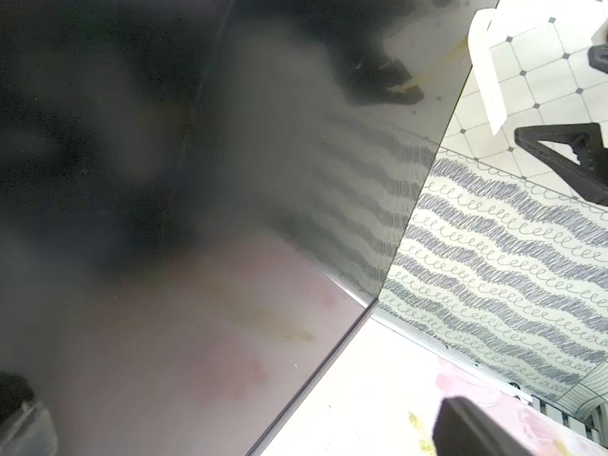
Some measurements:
I'd like to know the distance between the spot at pixel (487, 182) and the spot at pixel (410, 245). Answer in cm.
About 14.8 cm

Check which of the spot at pixel (569, 158) and the spot at pixel (410, 322) is farther from the camera.
The spot at pixel (410, 322)

Identify whichever of the spot at pixel (212, 97) and the spot at pixel (487, 182) lies farther from the camera.
The spot at pixel (487, 182)

The spot at pixel (598, 390) is further than the spot at pixel (228, 46) by how much (cm)?
About 58.7 cm

Let me know the depth of the spot at pixel (410, 245). Answer in cm.
About 67.3 cm

